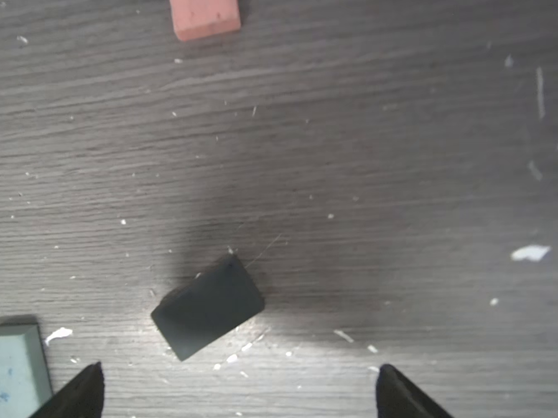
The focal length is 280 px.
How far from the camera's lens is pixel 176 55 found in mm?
110

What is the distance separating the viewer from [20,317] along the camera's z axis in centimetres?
12.2

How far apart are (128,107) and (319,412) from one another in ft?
0.497

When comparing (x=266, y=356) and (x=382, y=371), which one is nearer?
(x=382, y=371)

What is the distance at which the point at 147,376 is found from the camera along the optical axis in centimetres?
12.6

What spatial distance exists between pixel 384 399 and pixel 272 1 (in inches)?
5.25

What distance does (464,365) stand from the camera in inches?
5.05

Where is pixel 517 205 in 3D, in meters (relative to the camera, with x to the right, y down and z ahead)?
(0.091, -0.001, 0.121)

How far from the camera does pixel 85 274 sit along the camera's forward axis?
0.392 feet

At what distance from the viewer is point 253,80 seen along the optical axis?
0.368ft

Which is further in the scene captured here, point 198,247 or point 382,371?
point 198,247

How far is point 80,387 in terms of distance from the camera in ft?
0.248

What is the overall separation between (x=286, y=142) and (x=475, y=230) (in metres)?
0.082

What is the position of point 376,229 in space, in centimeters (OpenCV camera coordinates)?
(3.9, 0.8, 12.1)

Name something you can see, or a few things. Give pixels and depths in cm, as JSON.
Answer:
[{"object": "table", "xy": [292, 347], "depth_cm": 12.6}]

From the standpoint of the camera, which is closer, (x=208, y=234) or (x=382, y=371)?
(x=382, y=371)

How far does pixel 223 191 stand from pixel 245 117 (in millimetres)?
29

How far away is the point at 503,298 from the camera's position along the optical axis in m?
0.125
